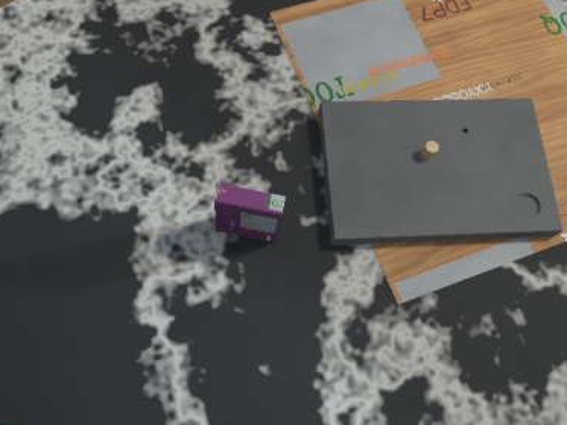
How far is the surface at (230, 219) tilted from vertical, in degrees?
0
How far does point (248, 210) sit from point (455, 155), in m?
0.190
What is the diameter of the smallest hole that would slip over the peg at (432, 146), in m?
0.011
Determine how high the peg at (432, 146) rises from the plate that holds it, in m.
0.014
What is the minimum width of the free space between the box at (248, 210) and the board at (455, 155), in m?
0.041
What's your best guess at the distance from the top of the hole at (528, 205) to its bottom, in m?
0.003
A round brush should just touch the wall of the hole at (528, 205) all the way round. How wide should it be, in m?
0.021
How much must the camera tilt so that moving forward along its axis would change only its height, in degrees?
20
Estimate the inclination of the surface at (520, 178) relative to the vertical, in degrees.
90
